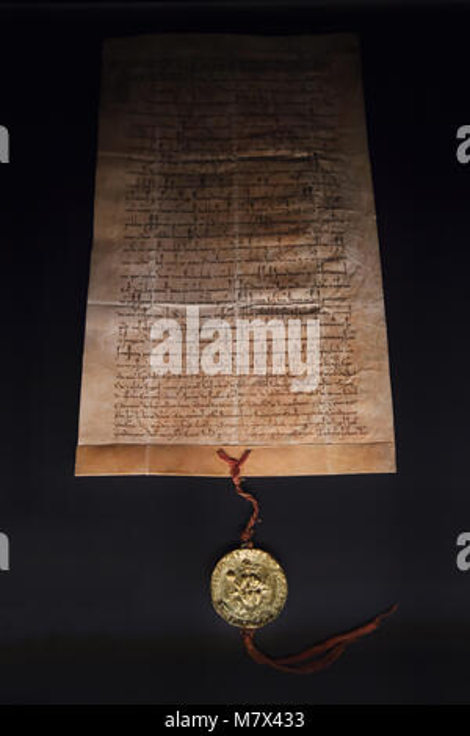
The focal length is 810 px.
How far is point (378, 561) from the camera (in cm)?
68.6
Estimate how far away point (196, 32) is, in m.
0.75
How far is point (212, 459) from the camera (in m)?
0.69
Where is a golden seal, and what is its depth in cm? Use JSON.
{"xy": [248, 588], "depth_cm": 67.4}
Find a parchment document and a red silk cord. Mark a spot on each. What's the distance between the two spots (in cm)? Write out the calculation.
Parchment document: pixel (235, 263), depth ≈ 71.4 cm
Red silk cord: pixel (314, 652), depth ≈ 67.0 cm
Offset in the image plane ≈ 33.3 cm
Depth offset = 71.4 − 67.0 = 4.4 cm
Distance = √(offset in the image plane² + depth offset²) = √(33.3² + 4.4²) = 33.6 cm
